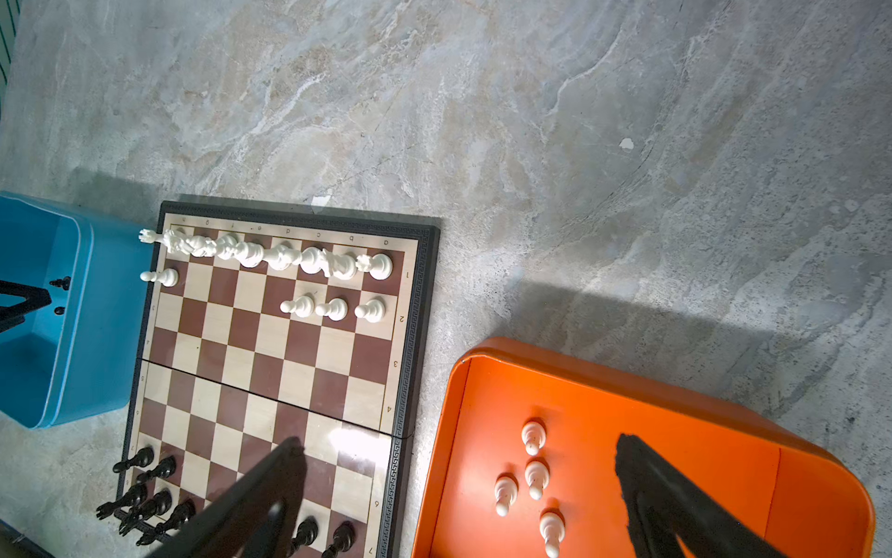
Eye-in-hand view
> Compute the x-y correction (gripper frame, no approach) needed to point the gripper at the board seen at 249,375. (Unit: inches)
The in-plane displacement from the gripper axis to the board seen at 249,375 amounts to 6.9 inches to the left and 4.1 inches down.
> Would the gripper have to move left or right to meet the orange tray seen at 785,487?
Should be right.
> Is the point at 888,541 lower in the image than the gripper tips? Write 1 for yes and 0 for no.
1.
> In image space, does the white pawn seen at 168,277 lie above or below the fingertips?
The white pawn seen at 168,277 appears above the fingertips in the picture.
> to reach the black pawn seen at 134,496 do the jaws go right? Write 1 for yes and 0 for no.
0
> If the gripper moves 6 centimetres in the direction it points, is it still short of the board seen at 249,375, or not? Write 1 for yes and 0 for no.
1
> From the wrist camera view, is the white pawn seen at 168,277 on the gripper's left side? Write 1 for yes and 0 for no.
1
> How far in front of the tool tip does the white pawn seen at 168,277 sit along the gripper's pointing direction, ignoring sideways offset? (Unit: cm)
Around 20.0 centimetres to go.
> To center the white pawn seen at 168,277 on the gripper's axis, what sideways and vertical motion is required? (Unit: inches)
The sideways and vertical offset from the gripper's axis to the white pawn seen at 168,277 is 10.4 inches to the left and 1.8 inches down.
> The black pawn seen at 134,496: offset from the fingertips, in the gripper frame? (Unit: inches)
The gripper should go 11.4 inches to the left, 8.1 inches down and 4.3 inches forward.
